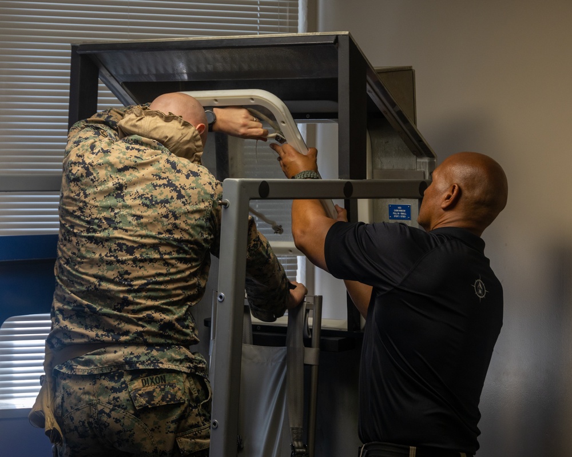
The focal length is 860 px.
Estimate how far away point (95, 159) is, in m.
2.051
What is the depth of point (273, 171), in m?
3.016
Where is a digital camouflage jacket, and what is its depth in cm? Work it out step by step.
Position in the image: (143, 243)
Opposite edges: (134, 108), (150, 367)
Size in the image = √((150 - 134)² + (367 - 108)²) = 259 px
Actual size ≈ 61.5 cm
Depth = focal length · actual size / size in the image = 860 · 61.5 / 259 = 204.2 cm
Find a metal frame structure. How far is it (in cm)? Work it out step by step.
Position in the image: (268, 69)
Opposite edges: (74, 49), (414, 120)
Size in the image = √((414 - 74)² + (120 - 49)²) = 347 px
Actual size ≈ 93.6 cm
Depth = focal length · actual size / size in the image = 860 · 93.6 / 347 = 232.0 cm
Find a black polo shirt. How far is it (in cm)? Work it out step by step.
Position in the image: (421, 330)
Opposite edges: (405, 225), (438, 447)
Size in the image = √((438 - 405)² + (447 - 225)²) = 224 px
Actual size ≈ 55.7 cm
Depth = focal length · actual size / size in the image = 860 · 55.7 / 224 = 213.8 cm
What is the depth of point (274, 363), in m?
2.467
